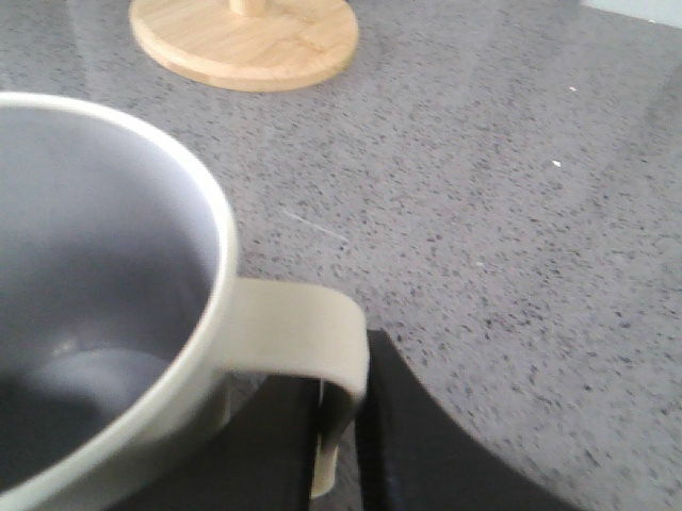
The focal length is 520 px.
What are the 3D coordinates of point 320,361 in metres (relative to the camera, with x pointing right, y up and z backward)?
(-0.003, -0.020, -0.088)

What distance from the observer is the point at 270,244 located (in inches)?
8.49

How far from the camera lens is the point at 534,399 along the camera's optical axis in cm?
18.6

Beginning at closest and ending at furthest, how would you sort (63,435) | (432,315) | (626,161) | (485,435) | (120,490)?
(120,490)
(63,435)
(485,435)
(432,315)
(626,161)

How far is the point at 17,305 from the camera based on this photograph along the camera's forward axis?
0.137 metres

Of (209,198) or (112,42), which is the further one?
(112,42)

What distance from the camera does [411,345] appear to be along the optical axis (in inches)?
7.63

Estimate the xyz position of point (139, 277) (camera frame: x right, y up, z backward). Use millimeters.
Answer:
(-52, -9, -138)

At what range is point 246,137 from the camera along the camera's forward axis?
10.16 inches

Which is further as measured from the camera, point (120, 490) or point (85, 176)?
point (85, 176)

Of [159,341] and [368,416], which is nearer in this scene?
[368,416]

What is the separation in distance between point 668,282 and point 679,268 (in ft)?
0.042

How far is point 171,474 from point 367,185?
7.73 inches

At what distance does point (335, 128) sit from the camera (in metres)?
0.274

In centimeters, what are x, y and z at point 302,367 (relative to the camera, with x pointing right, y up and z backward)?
(-0.6, -2.1, -8.7)

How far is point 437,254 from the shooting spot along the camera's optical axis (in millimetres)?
226

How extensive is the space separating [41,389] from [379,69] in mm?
247

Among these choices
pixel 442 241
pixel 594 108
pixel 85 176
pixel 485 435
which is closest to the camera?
pixel 85 176

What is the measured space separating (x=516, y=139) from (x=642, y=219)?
0.245 ft

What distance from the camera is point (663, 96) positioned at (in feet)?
1.131

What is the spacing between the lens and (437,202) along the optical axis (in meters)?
0.248

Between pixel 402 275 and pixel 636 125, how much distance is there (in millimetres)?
202

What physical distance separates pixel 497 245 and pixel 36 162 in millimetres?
184
